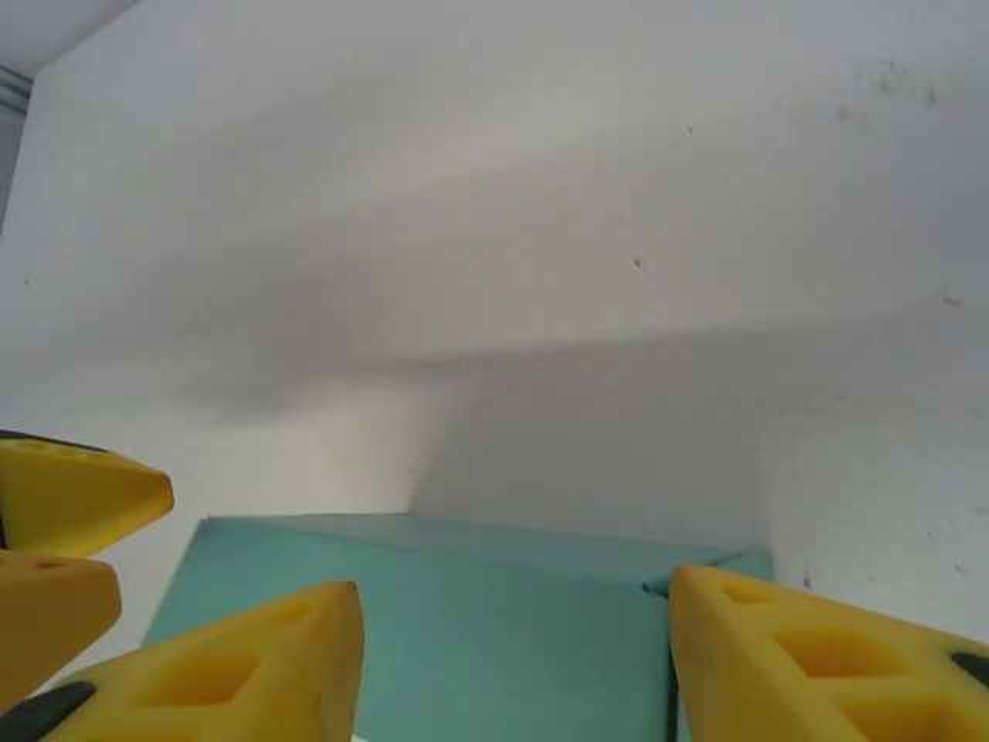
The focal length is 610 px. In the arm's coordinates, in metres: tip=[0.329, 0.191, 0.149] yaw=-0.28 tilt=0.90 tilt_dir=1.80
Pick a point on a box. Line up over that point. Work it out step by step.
Box: at (464, 620)
Where the gripper would land: (600, 587)
Offset right in the image ≈ -0.035 m
Offset up in the image ≈ -0.008 m
Image right, in the arm's axes = (cos(yaw), sin(yaw)) = (cos(-0.28), sin(-0.28)) = (0.961, -0.276)
Image up, in the arm's axes = (-sin(yaw), cos(yaw)) = (0.276, 0.961)
Move = offset right · image right + offset up · image up = -0.035 · (0.961, -0.276) + (-0.008) · (0.276, 0.961) = (-0.036, 0.002) m
New position = tip + move = (0.329, 0.191) + (-0.036, 0.002) = (0.293, 0.193) m
Length of the move = √((-0.036)² + 0.002²) = 0.036 m
Lined up to begin with (within 0.02 m)? 0.036 ≥ 0.02, so no
